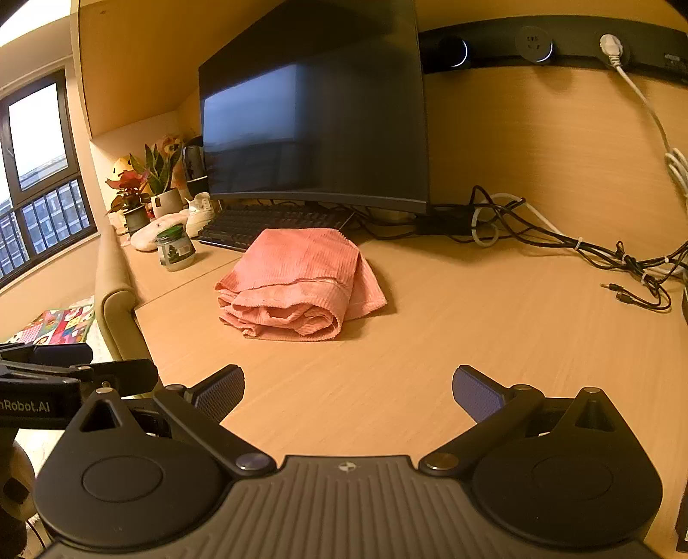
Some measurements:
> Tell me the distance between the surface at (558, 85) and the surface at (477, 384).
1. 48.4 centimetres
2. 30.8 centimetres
1.
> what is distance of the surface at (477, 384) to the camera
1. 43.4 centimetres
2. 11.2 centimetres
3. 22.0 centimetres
2.
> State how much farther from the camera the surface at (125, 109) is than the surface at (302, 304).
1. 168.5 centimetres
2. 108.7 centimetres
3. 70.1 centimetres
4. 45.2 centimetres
3.
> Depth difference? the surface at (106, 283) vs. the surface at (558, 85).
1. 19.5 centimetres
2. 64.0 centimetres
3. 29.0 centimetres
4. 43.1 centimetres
1.
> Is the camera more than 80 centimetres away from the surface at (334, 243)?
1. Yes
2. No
2.
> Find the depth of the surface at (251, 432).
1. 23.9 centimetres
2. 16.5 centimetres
1.
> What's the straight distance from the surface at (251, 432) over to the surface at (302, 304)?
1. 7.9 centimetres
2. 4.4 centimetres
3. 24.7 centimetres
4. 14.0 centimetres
4.
